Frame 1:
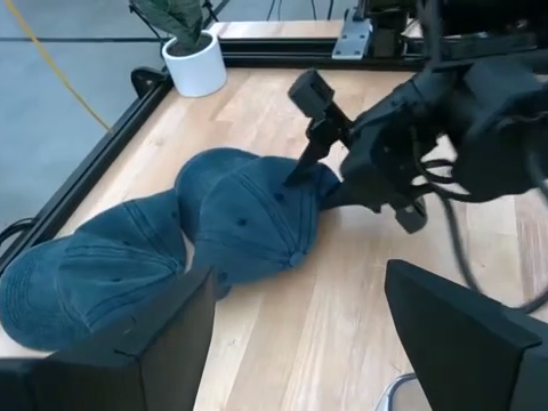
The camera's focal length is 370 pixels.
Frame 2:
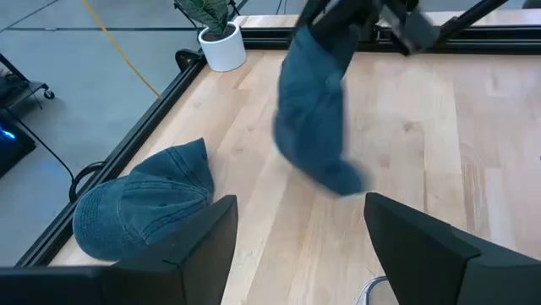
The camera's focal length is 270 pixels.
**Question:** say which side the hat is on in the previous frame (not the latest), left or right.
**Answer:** Left.

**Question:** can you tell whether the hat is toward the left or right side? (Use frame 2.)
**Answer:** Left.

